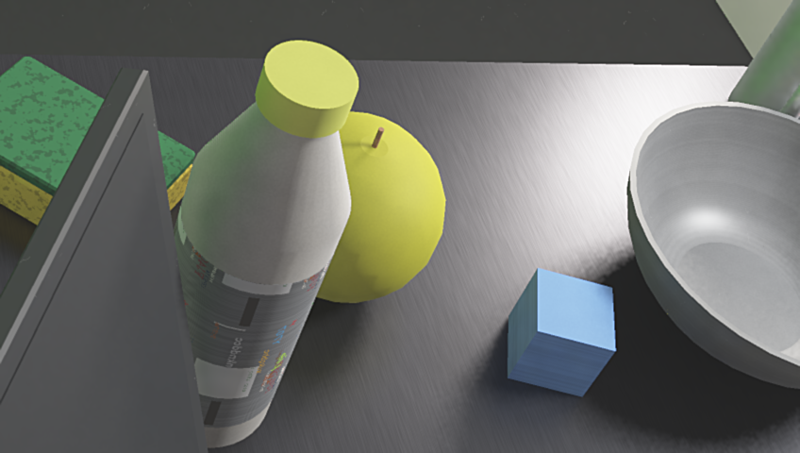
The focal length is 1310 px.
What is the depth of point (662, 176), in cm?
66.5
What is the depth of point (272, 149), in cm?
41.1
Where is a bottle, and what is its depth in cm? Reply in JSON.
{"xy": [263, 232], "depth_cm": 42.2}
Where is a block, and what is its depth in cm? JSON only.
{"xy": [560, 332], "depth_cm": 56.1}
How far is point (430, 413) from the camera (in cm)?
55.7
